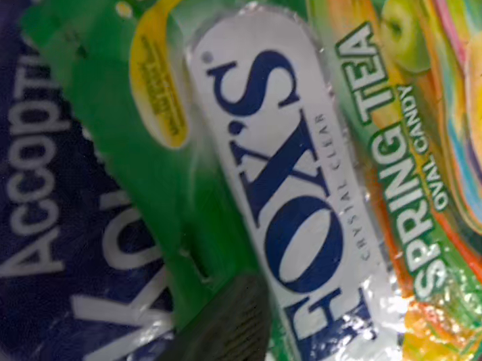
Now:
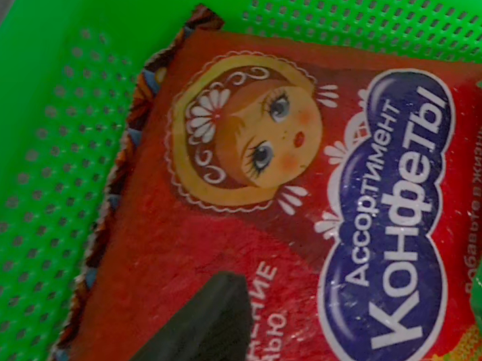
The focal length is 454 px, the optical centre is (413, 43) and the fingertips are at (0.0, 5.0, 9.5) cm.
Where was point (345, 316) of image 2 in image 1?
[4, 340]
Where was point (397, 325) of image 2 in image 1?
[146, 314]
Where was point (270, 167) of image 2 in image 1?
out of view
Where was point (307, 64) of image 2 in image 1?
out of view
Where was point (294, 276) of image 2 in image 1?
out of view
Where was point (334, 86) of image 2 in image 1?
out of view
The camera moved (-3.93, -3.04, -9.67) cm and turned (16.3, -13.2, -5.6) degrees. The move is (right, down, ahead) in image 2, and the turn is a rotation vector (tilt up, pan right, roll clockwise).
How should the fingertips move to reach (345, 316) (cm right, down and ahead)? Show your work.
Same point in image 1: (4, 340)
Lens distortion: small
With the camera's turn undone = (4, 340) rotated by (-16.3, 13.2, 5.6) degrees = (66, 442)
Disparity in x = 66 − 345 = -279 px
Pixels from centre = 66 − 413 = -347 px
Depth = (focal length × move right − pixels from centre × move ahead) ÷ disparity = (454 × (-3.93) − (-347) × (-9.67)) ÷ (-279) = (-1784.22 − 3355.49) ÷ (-279) = -5139.71 ÷ (-279) = 18.4 cm
Right of the camera ≈ -2.8 cm
Down from the camera ≈ 10.4 cm
From the fingertips = (right, down, depth) − fingertips = (-2.8, 10.4, 18.4) − (0.0, 5.0, 9.5) = (-2.8, 5.4, 8.9) cm
If I closed now, would that point be between the fingertips? no
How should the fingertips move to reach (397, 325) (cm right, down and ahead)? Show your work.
Same point in image 1: (146, 314)
Lens distortion: small
With the camera's turn undone = (146, 314) rotated by (-16.3, 13.2, 5.6) degrees = (197, 451)
Disparity in x = 197 − 397 = -200 px
Pixels from centre = 197 − 413 = -216 px
Depth = (focal length × move right − pixels from centre × move ahead) ÷ disparity = (454 × (-3.93) − (-216) × (-9.67)) ÷ (-200) = (-1784.22 − 2088.72) ÷ (-200) = -3872.94 ÷ (-200) = 19.4 cm
Right of the camera ≈ -0.7 cm
Down from the camera ≈ 11.3 cm
From the fingertips = (right, down, depth) − fingertips = (-0.7, 11.3, 19.4) − (0.0, 5.0, 9.5) = (-0.7, 6.3, 9.9) cm
If I closed now, would that point be between the fingertips? no
